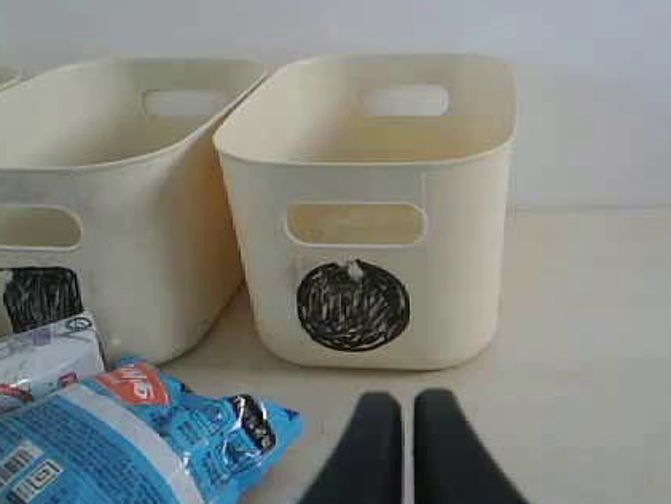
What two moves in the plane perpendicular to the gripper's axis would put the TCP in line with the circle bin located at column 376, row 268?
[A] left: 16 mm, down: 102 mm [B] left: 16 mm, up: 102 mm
[A]
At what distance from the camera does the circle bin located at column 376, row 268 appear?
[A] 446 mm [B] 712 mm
[A]
